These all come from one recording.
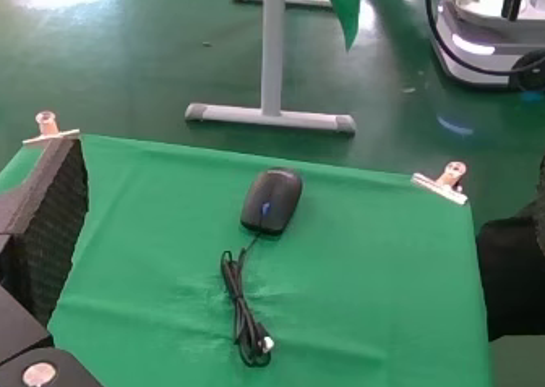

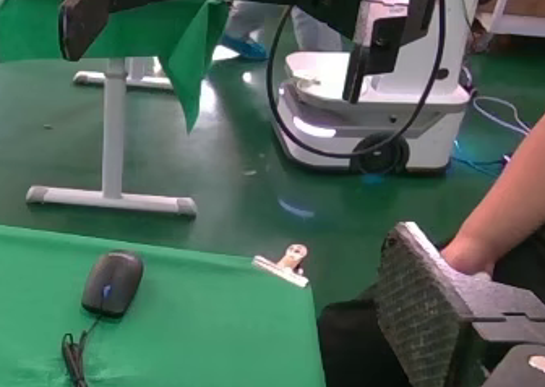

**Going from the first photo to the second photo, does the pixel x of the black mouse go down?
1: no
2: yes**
2

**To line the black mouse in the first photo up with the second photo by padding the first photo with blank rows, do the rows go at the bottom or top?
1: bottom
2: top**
2

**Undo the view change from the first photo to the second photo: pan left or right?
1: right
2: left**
2

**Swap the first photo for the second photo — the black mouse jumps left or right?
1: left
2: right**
1

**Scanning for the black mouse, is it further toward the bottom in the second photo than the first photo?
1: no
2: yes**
2

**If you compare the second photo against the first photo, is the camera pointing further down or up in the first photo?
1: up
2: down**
2

